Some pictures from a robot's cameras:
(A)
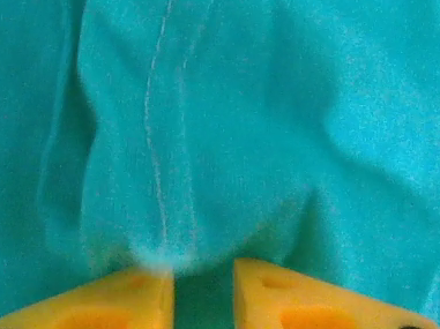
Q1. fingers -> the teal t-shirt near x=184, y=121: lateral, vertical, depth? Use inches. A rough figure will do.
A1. 0 inches to the left, then 1 inch up, then 1 inch forward

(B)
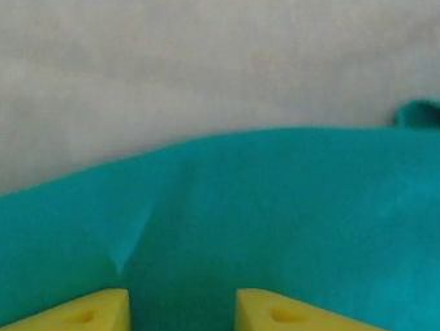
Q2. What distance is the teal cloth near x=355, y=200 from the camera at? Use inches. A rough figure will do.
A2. About 4 inches

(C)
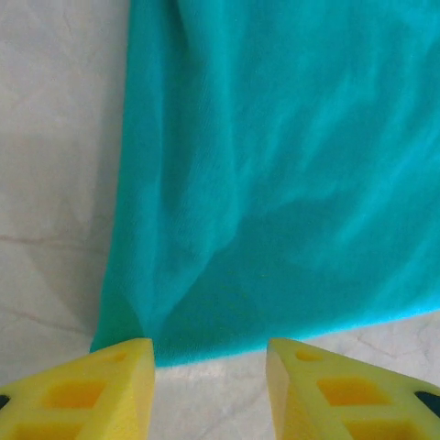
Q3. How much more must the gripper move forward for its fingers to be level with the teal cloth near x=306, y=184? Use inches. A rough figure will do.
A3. About 2 inches

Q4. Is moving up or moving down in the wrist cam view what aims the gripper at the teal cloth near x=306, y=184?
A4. Up

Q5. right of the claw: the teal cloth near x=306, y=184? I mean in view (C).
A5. Yes

